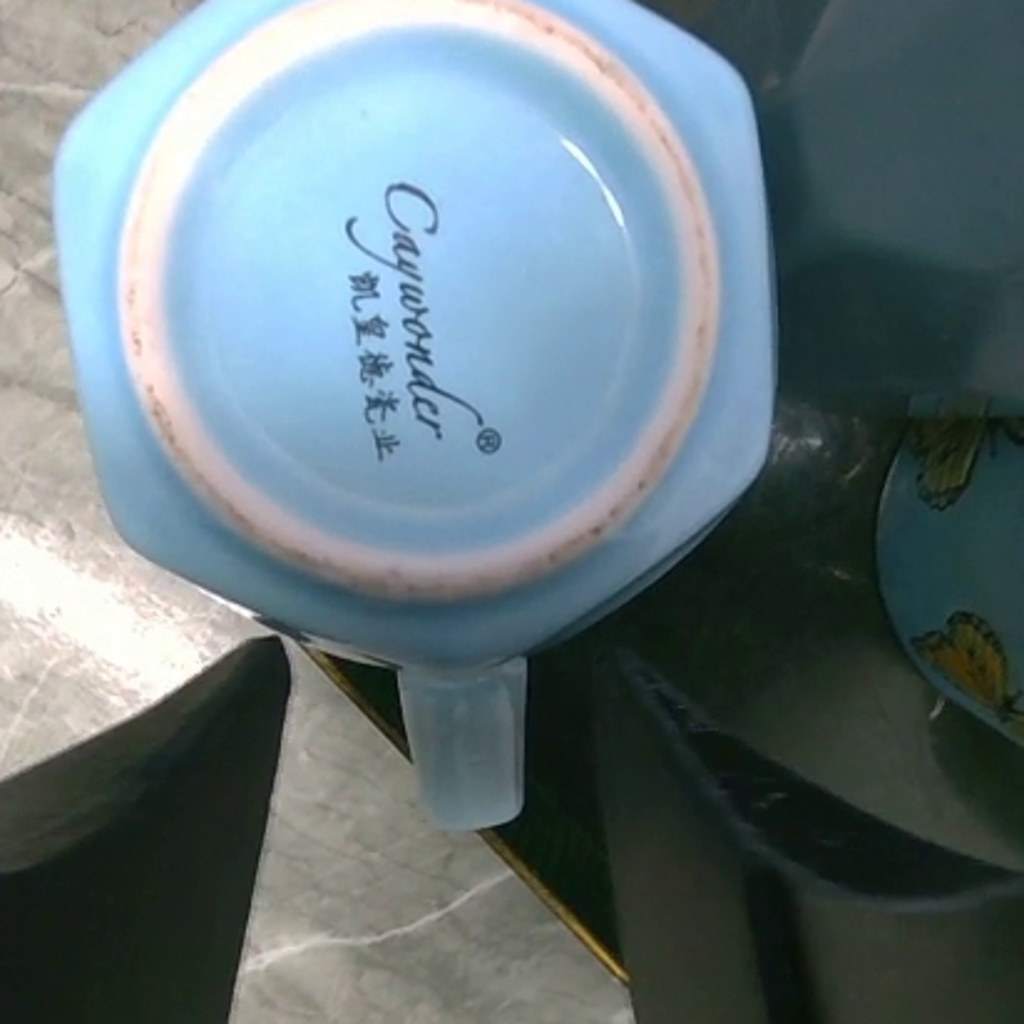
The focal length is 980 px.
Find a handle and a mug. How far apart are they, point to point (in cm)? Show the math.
Handle: pixel (461, 717), depth: about 11.8 cm
Mug: pixel (411, 227), depth: about 7.5 cm
Difference across the image: about 4.5 cm
Depth difference = 11.8 - 7.5 = 4.3 cm
Total distance = sqrt(difference across the image^2 + depth difference^2) = sqrt(4.5^2 + 4.3^2) = 6.2 cm
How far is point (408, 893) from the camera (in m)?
0.21
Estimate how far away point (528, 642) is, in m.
0.09
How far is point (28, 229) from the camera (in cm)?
18.1
